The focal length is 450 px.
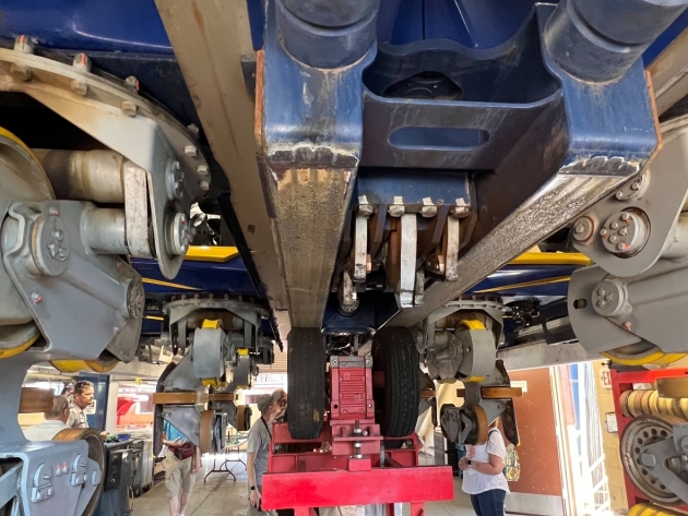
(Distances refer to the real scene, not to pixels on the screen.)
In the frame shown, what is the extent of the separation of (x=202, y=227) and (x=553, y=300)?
12.2 ft

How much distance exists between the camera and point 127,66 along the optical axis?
1358 millimetres

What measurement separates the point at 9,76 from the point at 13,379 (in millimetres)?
1022

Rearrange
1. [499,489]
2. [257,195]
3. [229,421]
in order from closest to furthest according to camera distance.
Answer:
[257,195], [499,489], [229,421]

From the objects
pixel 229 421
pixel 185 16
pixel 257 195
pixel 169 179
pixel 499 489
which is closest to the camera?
pixel 185 16

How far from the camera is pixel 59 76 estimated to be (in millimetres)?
1322

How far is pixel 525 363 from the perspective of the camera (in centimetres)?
698

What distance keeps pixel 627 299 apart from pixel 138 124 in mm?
1994

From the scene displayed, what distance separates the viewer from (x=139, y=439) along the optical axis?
939 cm

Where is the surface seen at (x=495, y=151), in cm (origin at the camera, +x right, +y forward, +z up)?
(38, 116, 26)

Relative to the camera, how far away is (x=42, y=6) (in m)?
1.22

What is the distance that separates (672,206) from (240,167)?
1469 millimetres

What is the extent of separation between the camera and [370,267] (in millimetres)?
1633

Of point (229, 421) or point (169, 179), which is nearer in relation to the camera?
point (169, 179)

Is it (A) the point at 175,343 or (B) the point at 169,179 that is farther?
(A) the point at 175,343

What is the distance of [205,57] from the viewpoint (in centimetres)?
114

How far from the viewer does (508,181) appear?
1171 mm

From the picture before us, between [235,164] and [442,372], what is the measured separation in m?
3.02

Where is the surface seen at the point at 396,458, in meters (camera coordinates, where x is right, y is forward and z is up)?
(0.37, 3.07, -1.42)

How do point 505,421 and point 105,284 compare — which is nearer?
point 105,284

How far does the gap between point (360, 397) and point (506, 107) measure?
211cm

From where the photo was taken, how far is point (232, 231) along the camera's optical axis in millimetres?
2448

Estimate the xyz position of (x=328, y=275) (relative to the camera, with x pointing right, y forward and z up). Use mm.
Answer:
(-55, 1576, -68)
